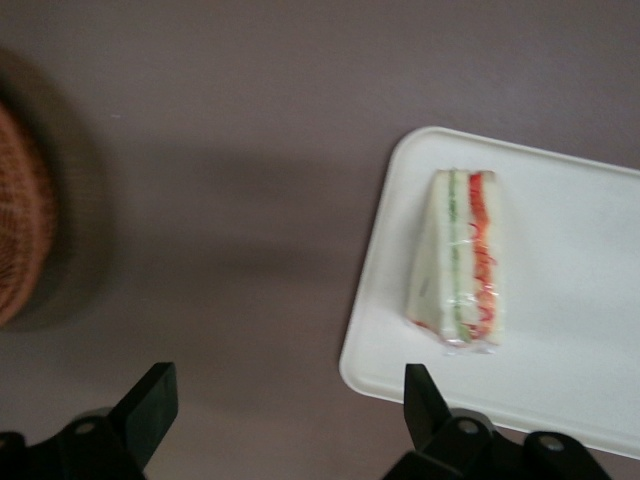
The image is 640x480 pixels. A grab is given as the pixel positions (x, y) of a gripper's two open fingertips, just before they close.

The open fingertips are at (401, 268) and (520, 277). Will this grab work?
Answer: Yes

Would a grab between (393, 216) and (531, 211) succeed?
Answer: Yes

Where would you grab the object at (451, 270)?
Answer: [[412, 259], [510, 262]]

